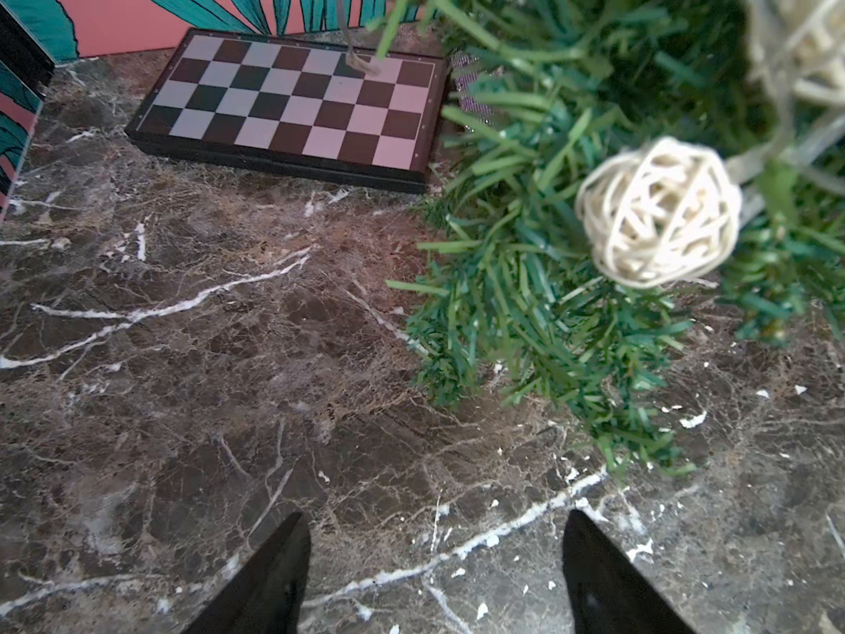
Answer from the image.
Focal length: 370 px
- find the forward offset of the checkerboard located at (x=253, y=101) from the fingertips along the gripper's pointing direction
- 337 millimetres
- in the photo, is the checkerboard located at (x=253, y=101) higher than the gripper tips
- yes
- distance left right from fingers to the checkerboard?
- 169 millimetres to the left
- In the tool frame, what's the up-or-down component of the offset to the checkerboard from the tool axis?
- 103 millimetres up
